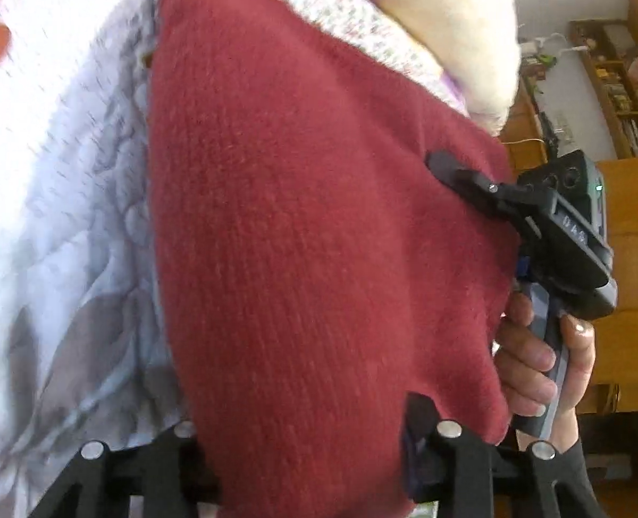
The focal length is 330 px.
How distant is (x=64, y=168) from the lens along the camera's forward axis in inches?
3.35

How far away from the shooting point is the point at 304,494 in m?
0.067

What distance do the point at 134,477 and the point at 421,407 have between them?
87 millimetres

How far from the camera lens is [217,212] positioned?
8.1 cm

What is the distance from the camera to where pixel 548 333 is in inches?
7.27

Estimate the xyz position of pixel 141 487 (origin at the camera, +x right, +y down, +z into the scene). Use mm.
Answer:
(-48, 59, 61)

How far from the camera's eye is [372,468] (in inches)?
3.05

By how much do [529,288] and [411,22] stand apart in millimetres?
452

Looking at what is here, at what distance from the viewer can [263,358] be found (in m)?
0.075

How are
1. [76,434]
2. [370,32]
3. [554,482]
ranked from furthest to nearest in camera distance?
1. [370,32]
2. [76,434]
3. [554,482]

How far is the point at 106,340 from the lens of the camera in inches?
3.83

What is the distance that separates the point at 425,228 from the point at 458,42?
486mm

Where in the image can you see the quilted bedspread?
(24, 238)

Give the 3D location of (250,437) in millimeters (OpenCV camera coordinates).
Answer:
(-17, 43, 70)

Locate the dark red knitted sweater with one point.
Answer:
(317, 270)

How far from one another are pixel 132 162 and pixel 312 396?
108 millimetres

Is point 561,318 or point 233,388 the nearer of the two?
point 233,388

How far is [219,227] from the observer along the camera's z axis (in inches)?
3.16

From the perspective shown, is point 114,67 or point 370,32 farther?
point 370,32
